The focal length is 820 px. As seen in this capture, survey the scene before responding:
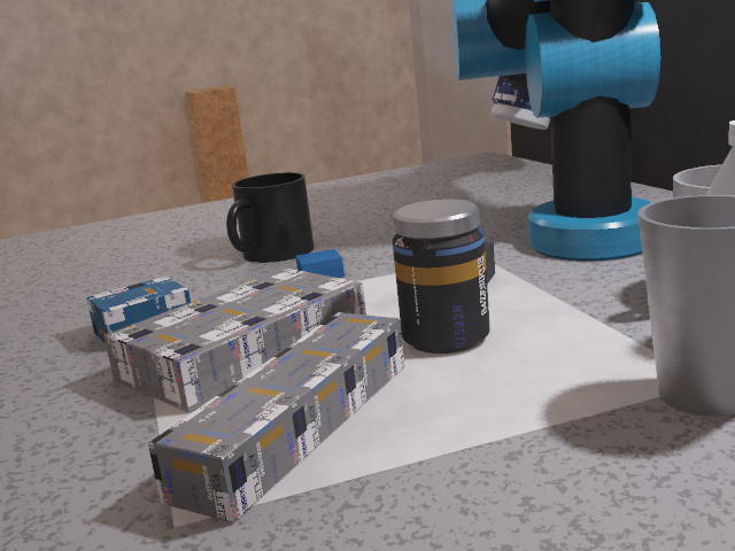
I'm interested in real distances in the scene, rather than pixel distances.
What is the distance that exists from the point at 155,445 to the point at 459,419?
6.99 inches

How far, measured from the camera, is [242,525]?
0.408 metres

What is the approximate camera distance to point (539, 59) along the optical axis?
714 millimetres

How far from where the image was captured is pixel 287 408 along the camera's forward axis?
17.47 inches

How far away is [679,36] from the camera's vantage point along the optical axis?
965 mm

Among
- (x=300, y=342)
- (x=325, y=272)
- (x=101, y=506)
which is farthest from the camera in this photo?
(x=325, y=272)

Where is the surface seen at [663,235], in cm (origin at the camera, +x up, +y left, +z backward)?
(2.1, -15.8, -43.5)

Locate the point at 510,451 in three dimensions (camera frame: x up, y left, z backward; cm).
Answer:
(-9.7, -7.8, -44.7)

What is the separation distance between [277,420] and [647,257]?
223mm

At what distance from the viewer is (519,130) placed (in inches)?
52.82

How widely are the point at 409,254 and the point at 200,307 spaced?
0.172 m

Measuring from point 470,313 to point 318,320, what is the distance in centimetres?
11.5

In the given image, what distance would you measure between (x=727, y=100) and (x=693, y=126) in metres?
0.063

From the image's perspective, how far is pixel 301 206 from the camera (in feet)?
2.815

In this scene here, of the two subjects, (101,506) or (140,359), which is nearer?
(101,506)

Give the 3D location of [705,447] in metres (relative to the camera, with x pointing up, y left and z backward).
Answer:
(-0.091, -0.179, -0.431)

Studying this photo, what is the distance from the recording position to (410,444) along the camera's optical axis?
46.5 cm

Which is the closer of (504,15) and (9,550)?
(9,550)

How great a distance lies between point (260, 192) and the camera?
2.738ft

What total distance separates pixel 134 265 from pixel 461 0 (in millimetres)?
448

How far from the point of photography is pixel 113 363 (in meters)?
0.589

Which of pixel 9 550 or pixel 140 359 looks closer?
pixel 9 550

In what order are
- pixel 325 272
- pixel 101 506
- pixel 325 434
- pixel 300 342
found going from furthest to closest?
1. pixel 325 272
2. pixel 300 342
3. pixel 325 434
4. pixel 101 506
